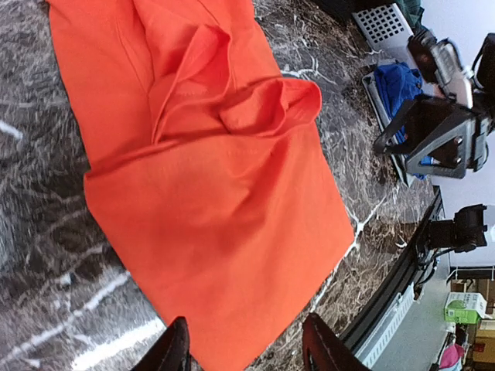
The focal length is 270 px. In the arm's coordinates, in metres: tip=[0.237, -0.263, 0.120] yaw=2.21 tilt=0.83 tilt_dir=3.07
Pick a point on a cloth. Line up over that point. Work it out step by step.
Cloth: pixel (213, 199)
Spot straight below the gripper: (172, 289)
Offset right in the image ≈ 0.033 m
Offset up in the image ≈ 0.061 m
Image right, in the arm's axes = (cos(yaw), sin(yaw)) = (cos(2.21), sin(2.21)) = (-0.597, 0.803)
Image up, in the arm's axes = (-sin(yaw), cos(yaw)) = (-0.803, -0.597)
Move = offset right * image right + offset up * image up = 0.033 * (-0.597, 0.803) + 0.061 * (-0.803, -0.597) = (-0.069, -0.010) m
Target = tip + move = (0.237, -0.263) + (-0.069, -0.010) = (0.168, -0.273) m
Length of the move = sqrt((-0.069)^2 + (-0.010)^2) = 0.070 m
Lined up before moving (within 0.02 m)? 0.070 >= 0.02, so no
